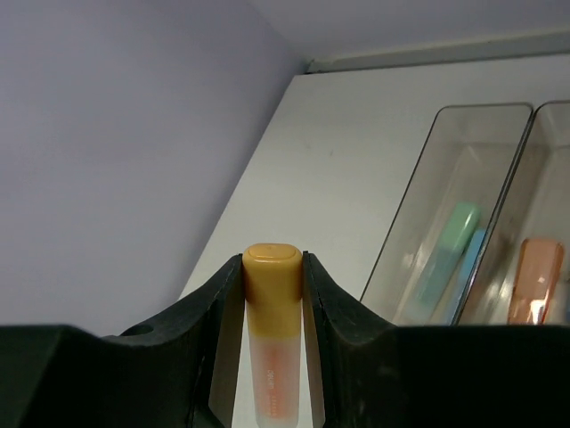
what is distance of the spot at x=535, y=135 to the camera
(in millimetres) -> The spot at x=535, y=135 lies at roughly 258mm from the camera.
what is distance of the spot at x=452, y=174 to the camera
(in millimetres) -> The spot at x=452, y=174 lies at roughly 348mm from the camera.
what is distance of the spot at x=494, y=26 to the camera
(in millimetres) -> The spot at x=494, y=26 lies at roughly 395mm from the camera.
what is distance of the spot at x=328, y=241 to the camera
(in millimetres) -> The spot at x=328, y=241 lies at roughly 424mm from the camera.
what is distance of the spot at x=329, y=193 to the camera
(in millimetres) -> The spot at x=329, y=193 lies at roughly 454mm from the camera.
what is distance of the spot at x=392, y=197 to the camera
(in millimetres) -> The spot at x=392, y=197 lies at roughly 388mm from the camera.
